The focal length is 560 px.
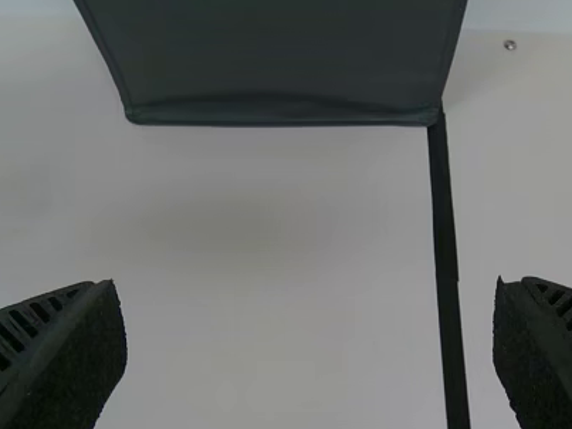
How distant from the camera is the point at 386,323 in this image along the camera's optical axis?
1.448 feet

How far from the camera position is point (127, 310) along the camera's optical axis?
18.10 inches

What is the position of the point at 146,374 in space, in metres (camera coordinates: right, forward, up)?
(-0.106, 0.433, -0.123)

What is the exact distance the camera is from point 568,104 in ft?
1.779

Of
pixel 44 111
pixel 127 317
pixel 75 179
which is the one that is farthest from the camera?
pixel 44 111

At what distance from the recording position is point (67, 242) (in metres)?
0.494

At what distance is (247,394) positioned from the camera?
42.1cm

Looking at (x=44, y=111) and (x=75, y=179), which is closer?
(x=75, y=179)

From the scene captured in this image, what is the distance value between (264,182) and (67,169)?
0.179m

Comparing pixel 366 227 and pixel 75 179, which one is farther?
pixel 75 179

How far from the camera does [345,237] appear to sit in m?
0.482

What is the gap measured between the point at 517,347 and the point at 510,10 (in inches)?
22.26

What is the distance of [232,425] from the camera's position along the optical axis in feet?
1.343

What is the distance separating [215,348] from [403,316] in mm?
153

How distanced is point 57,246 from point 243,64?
0.718 ft

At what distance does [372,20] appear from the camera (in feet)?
1.414

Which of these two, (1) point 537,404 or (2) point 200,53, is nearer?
(1) point 537,404

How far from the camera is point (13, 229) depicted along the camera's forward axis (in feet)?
1.652

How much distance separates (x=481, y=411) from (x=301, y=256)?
19.1cm

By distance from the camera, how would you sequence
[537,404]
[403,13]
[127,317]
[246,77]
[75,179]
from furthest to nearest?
[75,179], [246,77], [127,317], [403,13], [537,404]

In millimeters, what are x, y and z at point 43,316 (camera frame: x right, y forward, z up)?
(-43, 103, -18)

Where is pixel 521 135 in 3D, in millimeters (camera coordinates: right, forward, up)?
(228, 526, 77)

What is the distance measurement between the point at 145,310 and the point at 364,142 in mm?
247
